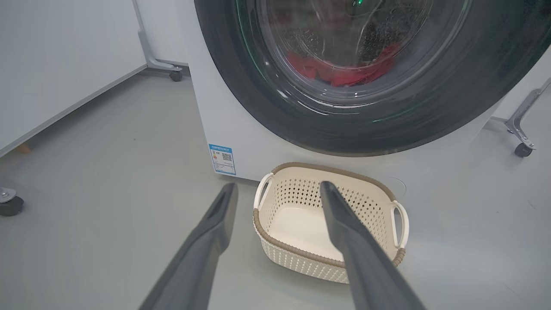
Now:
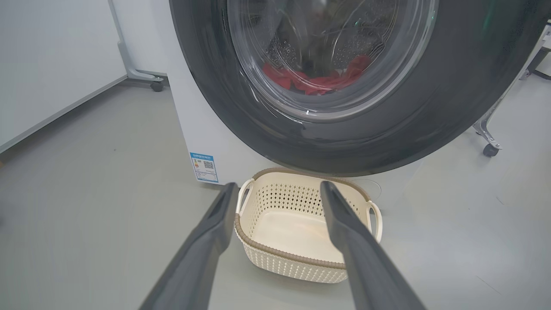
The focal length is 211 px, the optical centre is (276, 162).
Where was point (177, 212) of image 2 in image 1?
[194, 203]
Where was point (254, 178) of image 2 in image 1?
[273, 172]
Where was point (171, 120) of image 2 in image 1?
[189, 111]
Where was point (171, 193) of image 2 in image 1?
[189, 184]
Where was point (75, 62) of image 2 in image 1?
[97, 51]
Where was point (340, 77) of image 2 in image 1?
[369, 67]
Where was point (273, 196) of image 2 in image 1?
[291, 191]
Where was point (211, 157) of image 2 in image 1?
[229, 149]
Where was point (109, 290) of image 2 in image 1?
[129, 278]
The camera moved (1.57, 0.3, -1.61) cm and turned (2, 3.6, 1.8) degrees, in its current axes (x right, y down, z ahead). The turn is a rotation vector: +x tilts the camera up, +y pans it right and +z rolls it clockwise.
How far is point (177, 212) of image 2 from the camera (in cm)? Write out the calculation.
In image 1: (194, 203)
Lens distortion: small
With the camera's turn undone = (194, 203) rotated by (-2, -3.6, -1.8) degrees = (179, 215)
Parallax in y = 215 - 212 = 3 px, too small to triangulate
Estimated depth ≈ 55.4 cm
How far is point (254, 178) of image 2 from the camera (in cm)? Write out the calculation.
In image 1: (273, 172)
Lens distortion: small
With the camera's turn undone = (273, 172) rotated by (-2, -3.6, -1.8) degrees = (260, 180)
Parallax in x = 260 - 254 = 6 px, too small to triangulate
Estimated depth ≈ 51.6 cm
